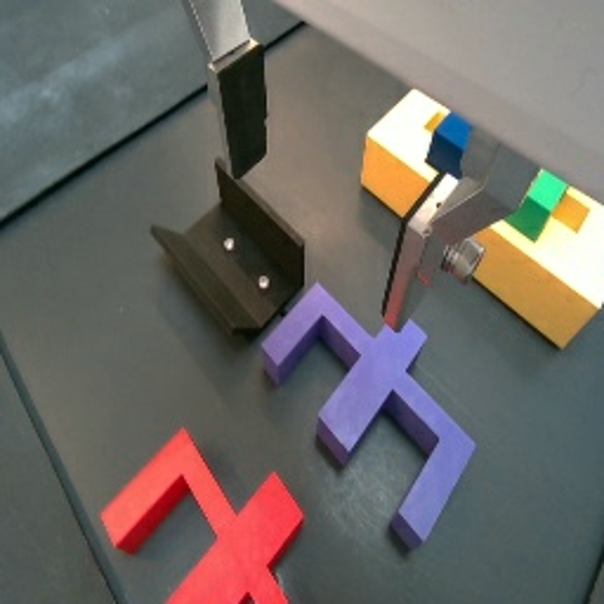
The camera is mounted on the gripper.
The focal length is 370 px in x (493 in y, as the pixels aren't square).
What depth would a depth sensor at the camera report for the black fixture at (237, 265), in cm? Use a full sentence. The range from the camera to the black fixture at (237, 265) is 36.1 cm.
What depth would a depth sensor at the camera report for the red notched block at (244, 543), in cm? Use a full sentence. The range from the camera to the red notched block at (244, 543) is 23.5 cm.
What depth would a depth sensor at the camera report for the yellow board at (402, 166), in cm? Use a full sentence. The range from the camera to the yellow board at (402, 166) is 36.0 cm.
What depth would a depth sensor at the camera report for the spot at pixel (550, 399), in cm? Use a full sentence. The range from the camera to the spot at pixel (550, 399) is 30.8 cm.
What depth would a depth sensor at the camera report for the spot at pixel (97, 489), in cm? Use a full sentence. The range from the camera to the spot at pixel (97, 489) is 27.8 cm.
